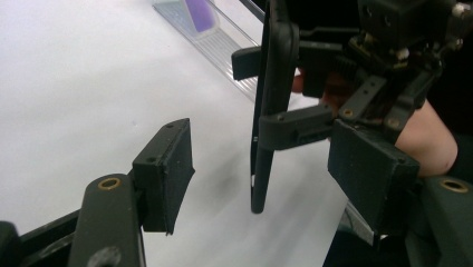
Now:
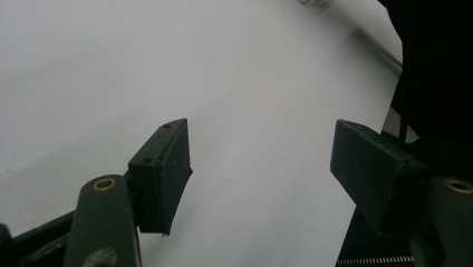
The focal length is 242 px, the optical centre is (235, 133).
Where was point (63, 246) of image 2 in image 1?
on the gripper
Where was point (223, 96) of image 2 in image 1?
hidden
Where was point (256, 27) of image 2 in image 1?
[212, 142]
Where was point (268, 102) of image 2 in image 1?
[211, 228]
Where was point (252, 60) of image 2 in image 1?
[202, 180]
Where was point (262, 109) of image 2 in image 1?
[204, 236]
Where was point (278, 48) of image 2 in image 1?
[231, 163]
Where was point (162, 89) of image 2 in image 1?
hidden
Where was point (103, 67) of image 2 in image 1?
[45, 209]
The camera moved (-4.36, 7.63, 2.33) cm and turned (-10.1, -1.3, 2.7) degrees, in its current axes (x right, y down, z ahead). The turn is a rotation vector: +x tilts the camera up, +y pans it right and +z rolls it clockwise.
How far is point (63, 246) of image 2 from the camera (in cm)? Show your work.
In image 1: it moves with the camera, so can't triangulate
Depth ≈ 5.7 cm
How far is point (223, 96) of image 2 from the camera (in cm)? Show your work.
In image 1: hidden, so can't triangulate
Depth ≈ 19.9 cm
